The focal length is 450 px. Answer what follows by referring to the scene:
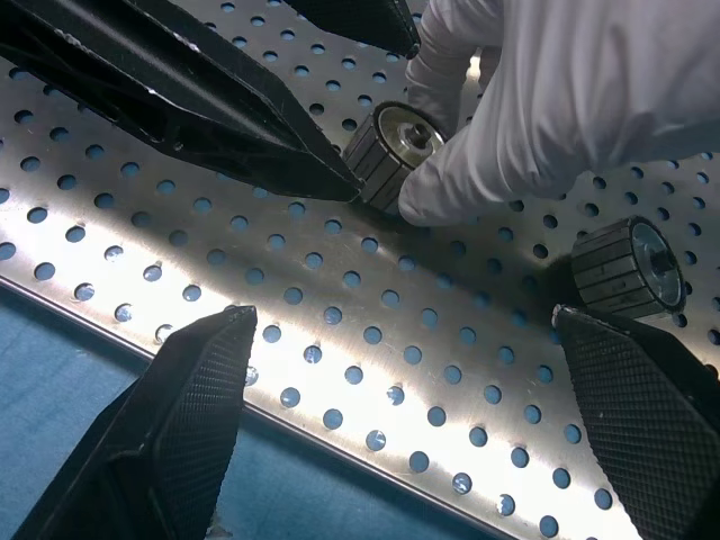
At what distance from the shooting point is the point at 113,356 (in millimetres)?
146

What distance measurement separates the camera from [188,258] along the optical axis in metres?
0.16

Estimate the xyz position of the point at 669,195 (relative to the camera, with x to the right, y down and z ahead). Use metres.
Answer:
(0.168, -0.040, 0.232)

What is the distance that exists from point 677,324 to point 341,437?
0.17 meters

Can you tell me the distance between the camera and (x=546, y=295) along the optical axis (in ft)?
0.61

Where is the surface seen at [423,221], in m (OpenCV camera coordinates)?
(0.025, -0.018, 0.160)

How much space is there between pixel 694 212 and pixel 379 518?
22.3 cm

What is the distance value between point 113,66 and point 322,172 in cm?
4.6

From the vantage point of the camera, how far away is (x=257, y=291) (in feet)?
0.52

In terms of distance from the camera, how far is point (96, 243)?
0.505ft

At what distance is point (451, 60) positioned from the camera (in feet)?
0.52

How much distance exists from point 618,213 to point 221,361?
0.690 ft

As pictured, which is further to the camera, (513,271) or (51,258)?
(513,271)

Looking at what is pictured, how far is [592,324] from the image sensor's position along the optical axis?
87 millimetres

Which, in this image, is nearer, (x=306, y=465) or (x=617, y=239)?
(x=306, y=465)

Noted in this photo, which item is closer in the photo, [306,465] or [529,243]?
[306,465]

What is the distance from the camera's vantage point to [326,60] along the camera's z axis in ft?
0.69

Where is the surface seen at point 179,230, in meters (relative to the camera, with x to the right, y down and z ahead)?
(-0.064, -0.015, 0.161)

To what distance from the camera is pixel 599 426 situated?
83 mm

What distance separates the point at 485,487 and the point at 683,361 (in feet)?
0.32
